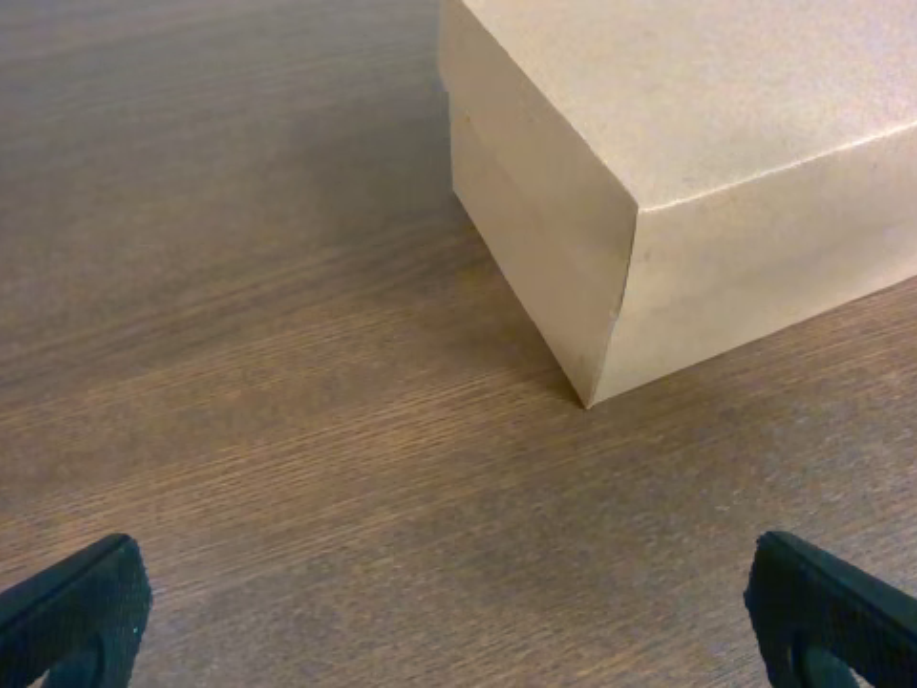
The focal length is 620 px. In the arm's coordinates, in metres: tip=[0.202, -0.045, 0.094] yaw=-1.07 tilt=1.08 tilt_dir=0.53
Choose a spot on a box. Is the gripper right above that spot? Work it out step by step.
Box: at (732, 159)
Going straight down, the gripper lands at: (468, 671)
Offset right in the image: about 0.070 m
Offset up in the image: about 0.102 m
Image right, in the arm's axes = (cos(yaw), sin(yaw)) = (cos(-1.07), sin(-1.07)) = (0.480, -0.877)
Image up, in the arm's axes = (-sin(yaw), cos(yaw)) = (0.877, 0.480)
Move = offset right * image right + offset up * image up = 0.070 * (0.480, -0.877) + 0.102 * (0.877, 0.480) = (0.123, -0.012) m
New position = tip + move = (0.202, -0.045) + (0.123, -0.012) = (0.325, -0.057) m
Length of the move = sqrt(0.123^2 + (-0.012)^2) = 0.124 m
Lined up (within 0.02 m)? 0.124 >= 0.02, so no
